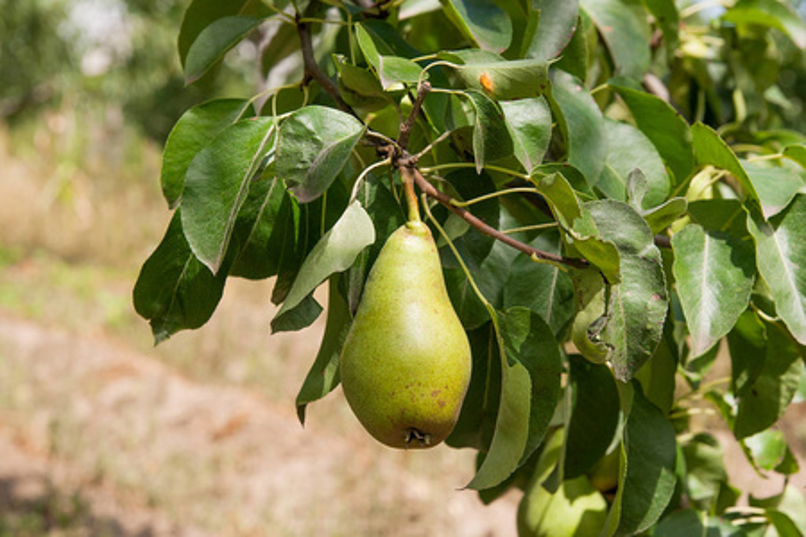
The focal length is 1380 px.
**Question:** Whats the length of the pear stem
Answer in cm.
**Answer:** 2.4 centimetres.

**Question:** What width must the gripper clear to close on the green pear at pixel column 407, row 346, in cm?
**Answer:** 5.2 centimetres.

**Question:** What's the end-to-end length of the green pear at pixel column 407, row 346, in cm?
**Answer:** 9.3 centimetres.

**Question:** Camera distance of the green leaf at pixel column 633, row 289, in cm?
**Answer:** 58.9 centimetres.

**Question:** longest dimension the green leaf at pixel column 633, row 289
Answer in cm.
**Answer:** 7.3 centimetres.

